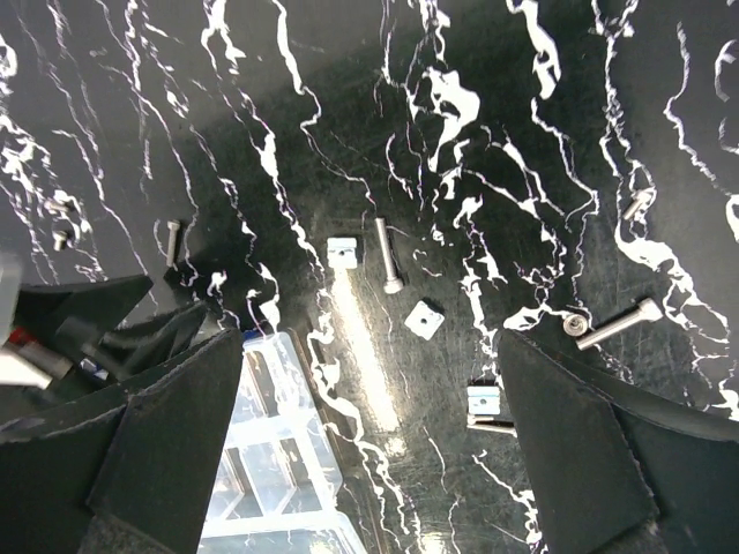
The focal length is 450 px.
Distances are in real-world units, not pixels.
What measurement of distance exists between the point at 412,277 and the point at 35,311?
0.221 meters

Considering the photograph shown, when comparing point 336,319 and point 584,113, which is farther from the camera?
point 336,319

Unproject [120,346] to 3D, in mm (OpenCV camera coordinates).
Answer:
(-131, 33, 232)

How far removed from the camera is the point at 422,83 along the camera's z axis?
267 millimetres

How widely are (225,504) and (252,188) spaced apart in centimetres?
25.2

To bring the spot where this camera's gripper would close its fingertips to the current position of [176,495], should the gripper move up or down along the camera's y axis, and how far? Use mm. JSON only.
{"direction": "down", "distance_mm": 28}

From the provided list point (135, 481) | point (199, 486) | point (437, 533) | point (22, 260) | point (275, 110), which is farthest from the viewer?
point (22, 260)

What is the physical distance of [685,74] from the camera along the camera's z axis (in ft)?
0.759

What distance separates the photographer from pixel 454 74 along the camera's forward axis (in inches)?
10.29

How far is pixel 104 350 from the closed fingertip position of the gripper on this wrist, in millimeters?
151

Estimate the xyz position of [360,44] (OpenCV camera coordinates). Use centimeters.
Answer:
(-0.8, -14.4, 27.2)

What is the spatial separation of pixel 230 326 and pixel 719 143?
32.7 centimetres

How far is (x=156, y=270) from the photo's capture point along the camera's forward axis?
349 mm

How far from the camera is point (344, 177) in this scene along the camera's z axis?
293 mm

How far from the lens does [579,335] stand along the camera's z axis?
27.1cm

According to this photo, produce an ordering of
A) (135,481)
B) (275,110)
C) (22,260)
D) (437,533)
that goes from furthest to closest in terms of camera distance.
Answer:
(22,260)
(437,533)
(275,110)
(135,481)

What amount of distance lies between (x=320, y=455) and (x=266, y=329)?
100 mm

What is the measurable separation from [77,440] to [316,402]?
0.277m

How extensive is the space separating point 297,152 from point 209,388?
0.211 m

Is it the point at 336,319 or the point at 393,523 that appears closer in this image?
the point at 336,319

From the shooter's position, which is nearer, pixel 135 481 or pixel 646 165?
pixel 135 481

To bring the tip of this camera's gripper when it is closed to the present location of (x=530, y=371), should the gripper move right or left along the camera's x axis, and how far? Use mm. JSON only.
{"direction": "right", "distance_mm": 43}

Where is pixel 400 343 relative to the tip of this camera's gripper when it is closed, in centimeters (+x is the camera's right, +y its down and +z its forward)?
(1.9, 2.2, 15.9)

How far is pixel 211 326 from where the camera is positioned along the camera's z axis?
34.7 centimetres

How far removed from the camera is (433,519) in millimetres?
332

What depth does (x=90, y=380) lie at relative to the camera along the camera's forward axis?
0.228 metres

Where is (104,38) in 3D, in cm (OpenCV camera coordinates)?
(-19.2, -17.3, 31.8)
